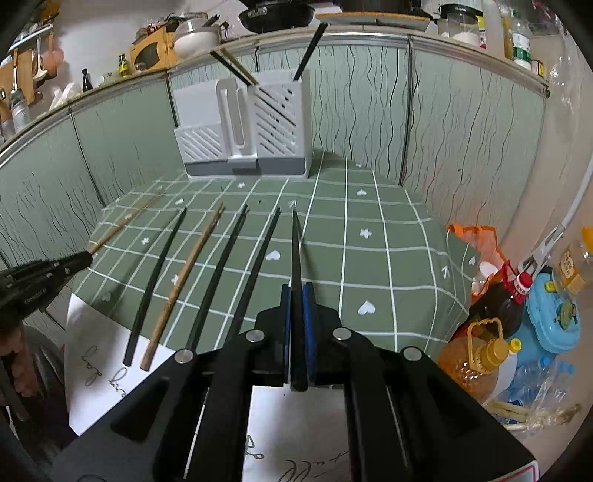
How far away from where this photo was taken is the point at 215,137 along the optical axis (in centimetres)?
34.3

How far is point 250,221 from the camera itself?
0.289 m

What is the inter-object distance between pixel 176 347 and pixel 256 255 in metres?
0.126

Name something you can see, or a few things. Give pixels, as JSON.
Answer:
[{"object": "black chopstick", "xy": [296, 244]}, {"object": "blue container", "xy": [552, 319]}]

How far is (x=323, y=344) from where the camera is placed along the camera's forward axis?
3.08 inches

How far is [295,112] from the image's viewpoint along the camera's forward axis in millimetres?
297

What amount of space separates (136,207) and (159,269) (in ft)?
0.669

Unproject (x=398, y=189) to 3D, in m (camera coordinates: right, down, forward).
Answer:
(0.167, -0.076, 0.333)

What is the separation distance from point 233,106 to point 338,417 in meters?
0.399

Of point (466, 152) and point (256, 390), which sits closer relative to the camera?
point (256, 390)

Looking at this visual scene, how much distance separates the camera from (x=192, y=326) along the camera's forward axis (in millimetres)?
181

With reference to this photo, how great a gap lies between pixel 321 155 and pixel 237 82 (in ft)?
0.743

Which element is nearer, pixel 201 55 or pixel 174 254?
pixel 174 254

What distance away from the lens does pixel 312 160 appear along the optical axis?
42.7 cm

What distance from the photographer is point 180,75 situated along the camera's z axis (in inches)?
25.70

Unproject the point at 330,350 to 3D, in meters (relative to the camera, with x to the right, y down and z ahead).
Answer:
(0.013, 0.041, 0.075)

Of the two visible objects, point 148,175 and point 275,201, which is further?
point 148,175

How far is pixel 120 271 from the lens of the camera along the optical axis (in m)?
0.233
